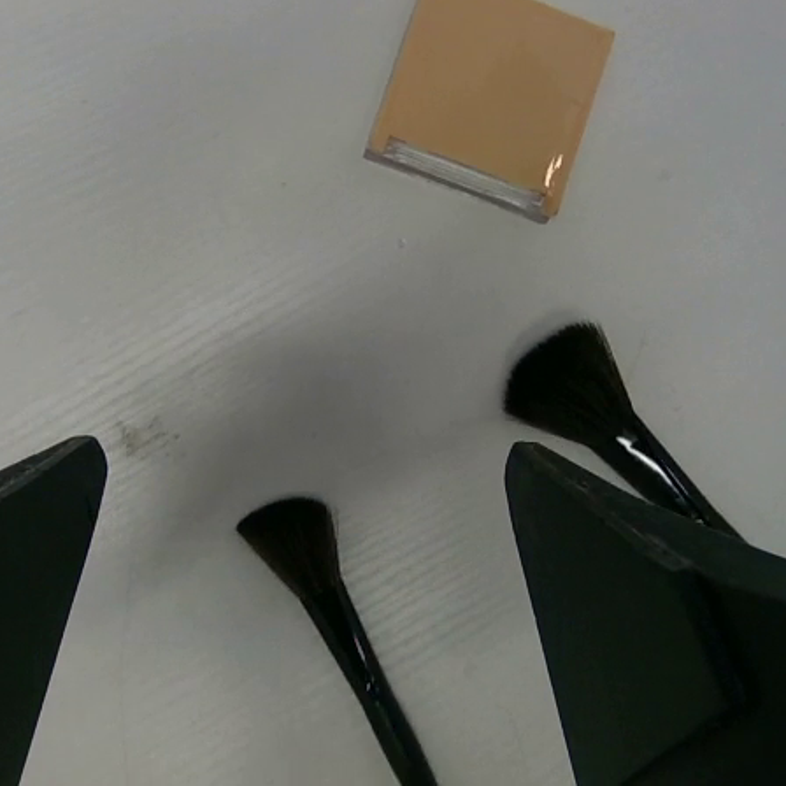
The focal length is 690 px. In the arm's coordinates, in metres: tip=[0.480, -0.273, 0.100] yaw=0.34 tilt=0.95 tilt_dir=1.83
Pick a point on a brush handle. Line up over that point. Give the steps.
Brush handle: pixel (330, 609)
Where the gripper would land: (286, 442)
Gap right in the picture ≈ 0.014 m
Gap up in the picture ≈ -0.054 m
Picture right, in the arm's axes = (cos(yaw), sin(yaw)) = (cos(0.34), sin(0.34)) = (0.943, 0.333)
Picture up, in the arm's axes = (-sin(yaw), cos(yaw)) = (-0.333, 0.943)
Move = gap right × picture right + gap up × picture up = 0.014 × (0.943, 0.333) + (-0.054) × (-0.333, 0.943) = (0.031, -0.046) m
Target = tip + move = (0.480, -0.273) + (0.031, -0.046) = (0.511, -0.319) m
Distance to move = √(0.031² + (-0.046)²) = 0.055 m
Already lined up (within 0.02 m)? 0.055 ≥ 0.02, so no
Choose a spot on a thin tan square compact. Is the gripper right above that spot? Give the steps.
Thin tan square compact: pixel (499, 71)
Where the gripper would land: (286, 442)
Gap right in the picture ≈ 0.065 m
Gap up in the picture ≈ 0.119 m
Picture right, in the arm's axes = (cos(yaw), sin(yaw)) = (cos(0.34), sin(0.34)) = (0.943, 0.333)
Picture up, in the arm's axes = (-sin(yaw), cos(yaw)) = (-0.333, 0.943)
Move = gap right × picture right + gap up × picture up = 0.065 × (0.943, 0.333) + 0.119 × (-0.333, 0.943) = (0.022, 0.134) m
Target = tip + move = (0.480, -0.273) + (0.022, 0.134) = (0.502, -0.139) m
Distance to move = √(0.022² + 0.134²) = 0.136 m
Lined up (within 0.02 m)? 0.136 ≥ 0.02, so no
